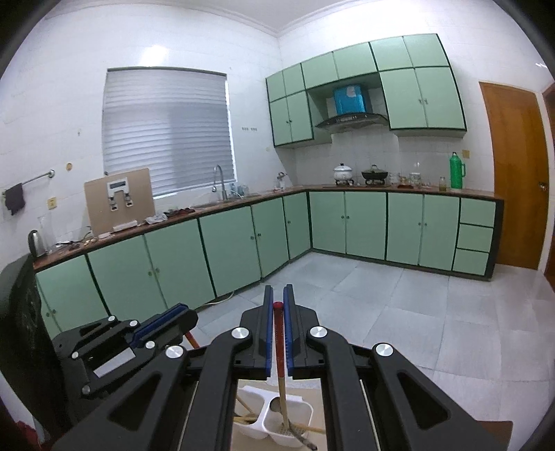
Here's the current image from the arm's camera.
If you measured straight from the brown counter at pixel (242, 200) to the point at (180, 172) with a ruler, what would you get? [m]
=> 0.68
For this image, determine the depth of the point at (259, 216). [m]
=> 1.87
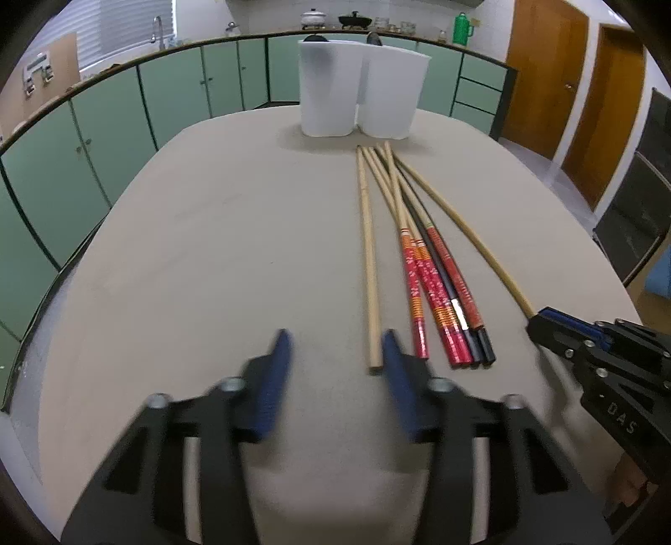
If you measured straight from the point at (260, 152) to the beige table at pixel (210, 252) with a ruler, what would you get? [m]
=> 0.15
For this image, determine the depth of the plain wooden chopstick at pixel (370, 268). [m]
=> 0.15
